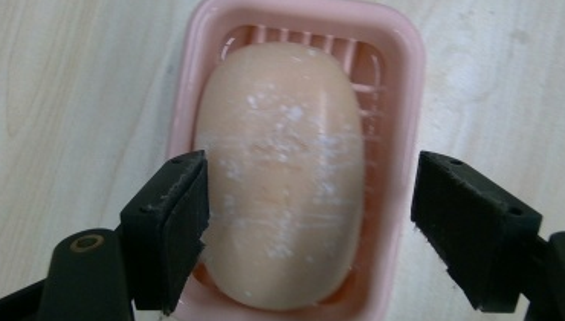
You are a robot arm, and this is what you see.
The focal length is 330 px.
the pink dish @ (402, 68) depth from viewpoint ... 11 cm.
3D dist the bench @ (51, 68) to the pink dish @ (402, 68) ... 15 cm.
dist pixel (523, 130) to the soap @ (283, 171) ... 12 cm.
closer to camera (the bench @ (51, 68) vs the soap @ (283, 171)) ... The soap.
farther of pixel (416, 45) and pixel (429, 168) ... Pixel (416, 45).
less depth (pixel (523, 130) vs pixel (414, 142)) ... Pixel (414, 142).
